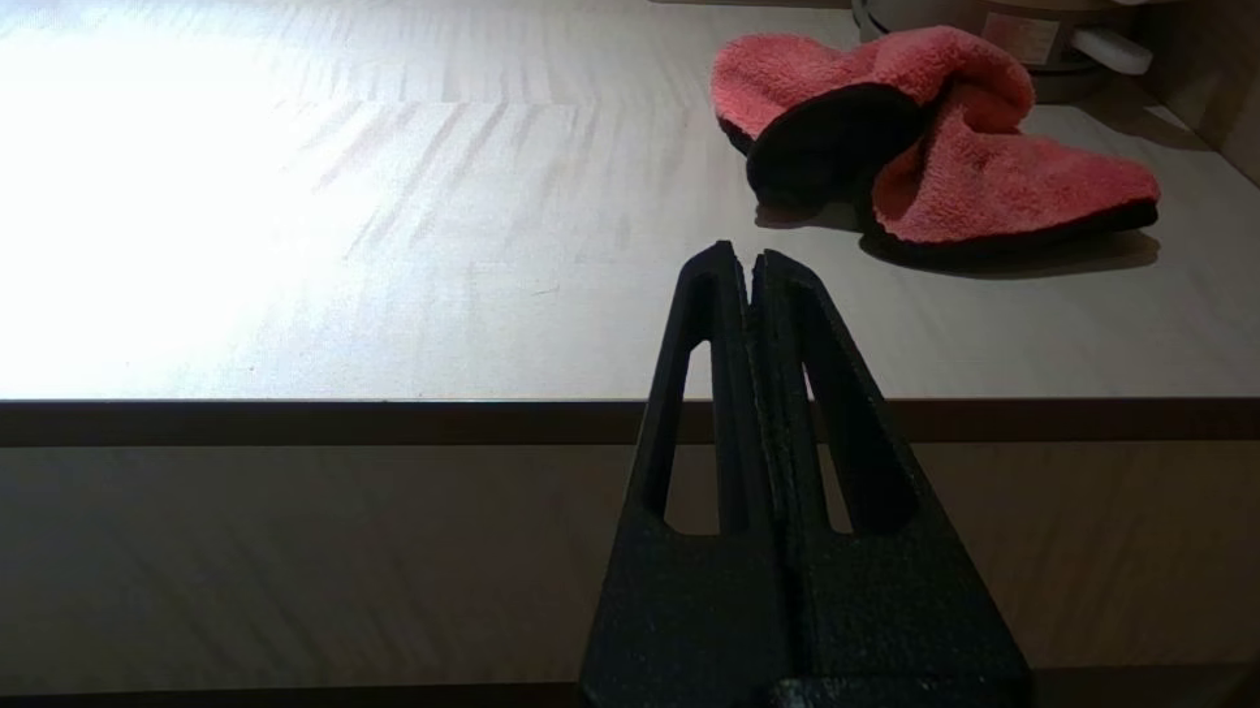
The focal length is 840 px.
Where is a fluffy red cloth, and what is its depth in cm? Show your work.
Position in the image: (877, 125)
Edges: (930, 29), (940, 255)
Size in the image = √((940 − 930)² + (255 − 29)²) = 226 px
Physical size ≈ 8.6 cm
Distance = focal length × physical size / size in the image = 840 × 8.6 / 226 = 32.0 cm
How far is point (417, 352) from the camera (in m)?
0.26
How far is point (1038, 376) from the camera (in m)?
0.27
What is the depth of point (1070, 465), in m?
0.28
